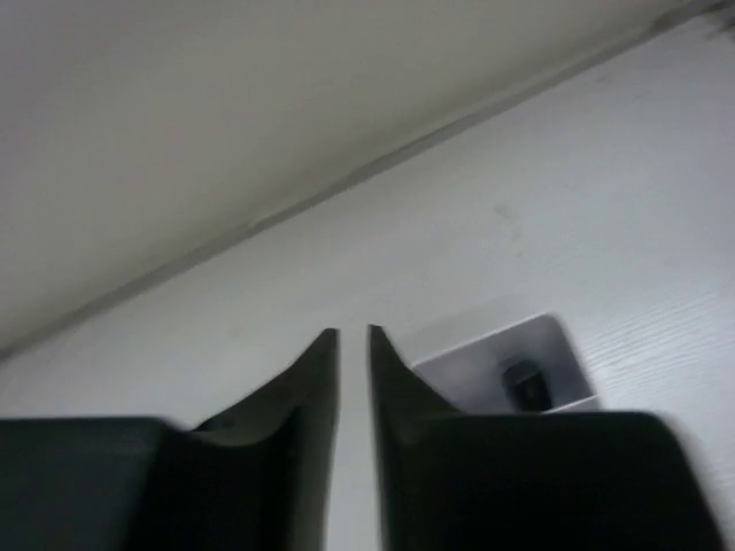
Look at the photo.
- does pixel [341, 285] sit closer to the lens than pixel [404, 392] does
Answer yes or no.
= No
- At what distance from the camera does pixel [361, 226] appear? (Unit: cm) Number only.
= 50.3
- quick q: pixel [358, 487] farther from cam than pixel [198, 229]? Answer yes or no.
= No
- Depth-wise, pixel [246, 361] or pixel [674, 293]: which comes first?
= pixel [674, 293]
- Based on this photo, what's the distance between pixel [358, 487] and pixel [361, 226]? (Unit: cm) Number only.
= 26.3
